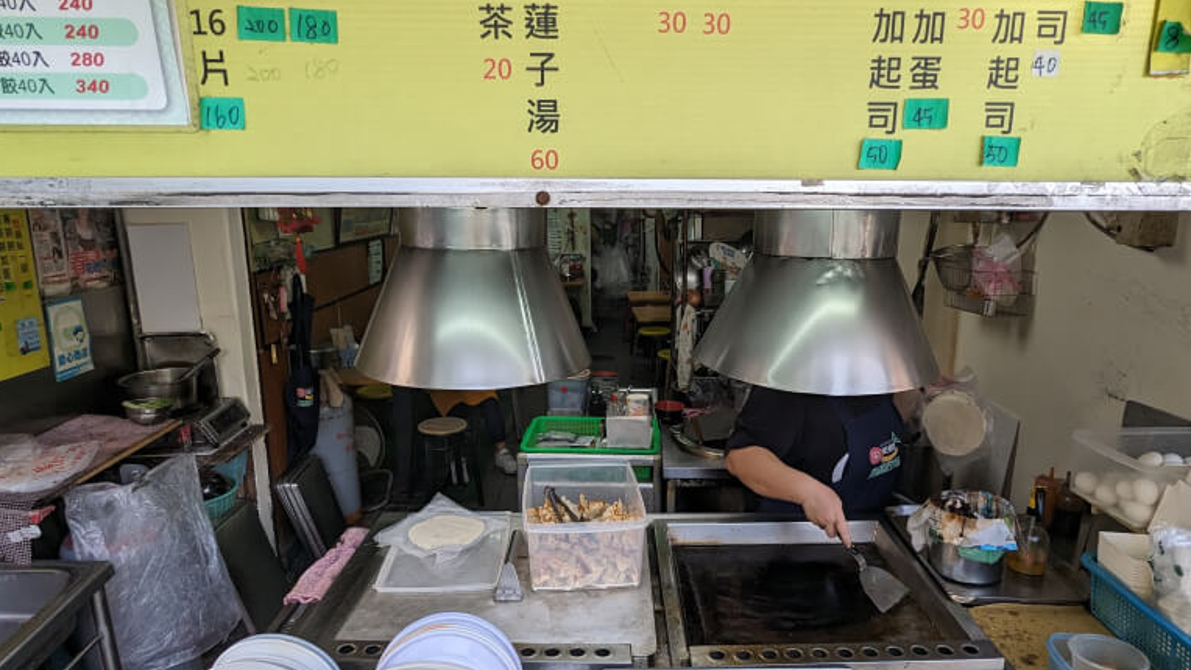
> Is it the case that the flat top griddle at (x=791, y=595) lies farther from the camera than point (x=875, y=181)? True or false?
true
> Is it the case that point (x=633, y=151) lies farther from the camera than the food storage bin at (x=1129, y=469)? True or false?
false
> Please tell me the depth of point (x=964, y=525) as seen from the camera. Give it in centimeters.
137.5
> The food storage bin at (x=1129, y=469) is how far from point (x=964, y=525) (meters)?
0.272
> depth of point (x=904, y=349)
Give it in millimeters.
1168
